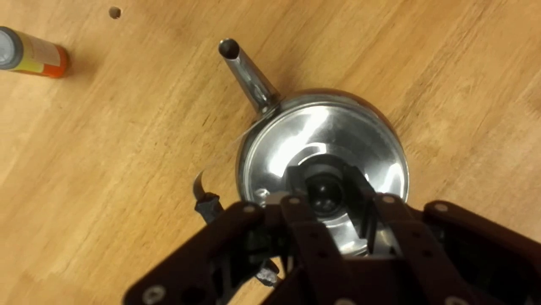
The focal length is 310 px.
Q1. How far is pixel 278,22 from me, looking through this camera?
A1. approximately 24.4 cm

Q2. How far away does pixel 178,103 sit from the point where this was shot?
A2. approximately 25.6 cm

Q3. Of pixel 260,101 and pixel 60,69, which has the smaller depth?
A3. pixel 260,101

